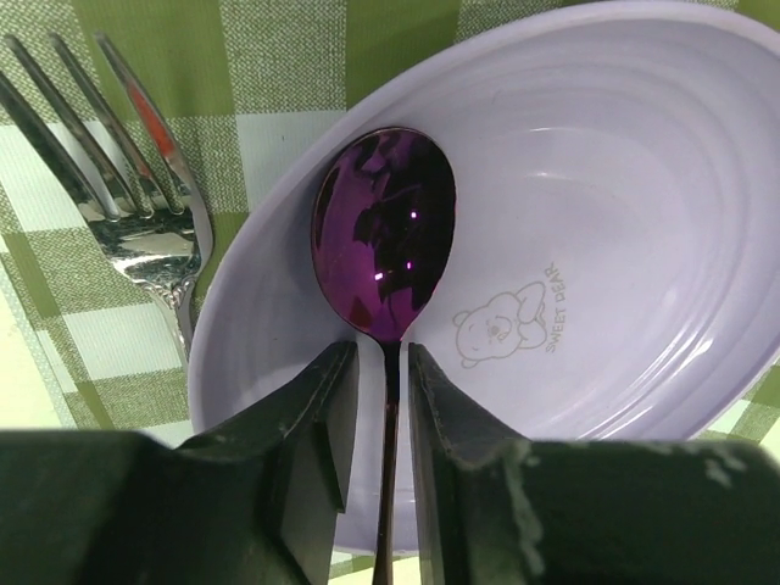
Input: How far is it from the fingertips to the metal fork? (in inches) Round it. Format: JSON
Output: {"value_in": 3}
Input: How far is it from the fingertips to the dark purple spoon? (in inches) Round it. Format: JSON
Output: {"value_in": 2}
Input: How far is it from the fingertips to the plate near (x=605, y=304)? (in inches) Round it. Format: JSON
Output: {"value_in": 3}
